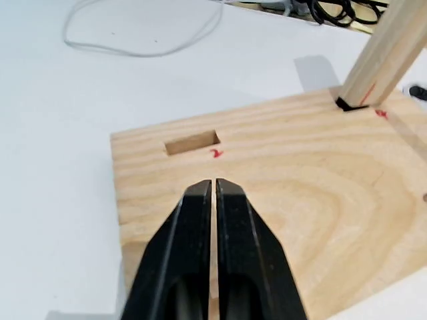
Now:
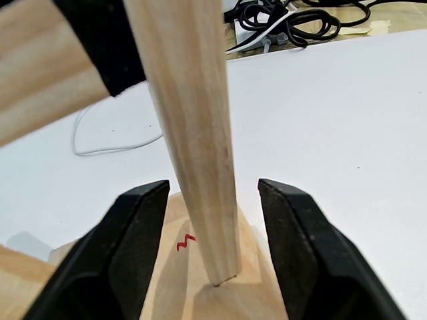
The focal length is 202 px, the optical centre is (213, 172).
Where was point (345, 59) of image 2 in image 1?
[349, 47]
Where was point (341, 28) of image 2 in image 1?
[354, 21]
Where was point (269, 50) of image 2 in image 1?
[289, 15]
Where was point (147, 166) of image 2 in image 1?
[146, 77]
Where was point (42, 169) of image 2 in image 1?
[24, 46]
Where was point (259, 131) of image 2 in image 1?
[260, 79]
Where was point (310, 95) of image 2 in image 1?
[311, 65]
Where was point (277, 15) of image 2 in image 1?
out of view
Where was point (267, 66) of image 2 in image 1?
[283, 28]
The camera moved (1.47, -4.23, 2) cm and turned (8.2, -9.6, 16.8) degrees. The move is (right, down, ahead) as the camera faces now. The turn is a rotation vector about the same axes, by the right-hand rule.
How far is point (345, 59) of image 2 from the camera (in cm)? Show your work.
Match in image 1: (349, 47)
Lens distortion: small
Without the rotation = (349, 47) rotated by (-8.2, 9.6, -16.8) degrees = (347, 34)
Disparity in y = 34 - 59 = -25 px
Pixels from centre = 34 - 172 = -138 px
Depth = (focal length · move down - pixels from centre · move ahead) / disparity = (202 · (-4.23) - (-138) · 2) / (-25) = (-854.46 - (-276)) / (-25) = -578.46 / (-25) = 23.1 cm
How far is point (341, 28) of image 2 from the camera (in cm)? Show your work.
Match in image 1: (354, 21)
Lens distortion: small
Without the rotation = (354, 21) rotated by (-8.2, 9.6, -16.8) degrees = (342, 10)
Disparity in y = 10 - 28 = -18 px
Pixels from centre = 10 - 172 = -162 px
Depth = (focal length · move down - pixels from centre · move ahead) / disparity = (202 · (-4.23) - (-162) · 2) / (-18) = (-854.46 - (-324)) / (-18) = -530.46 / (-18) = 29.5 cm
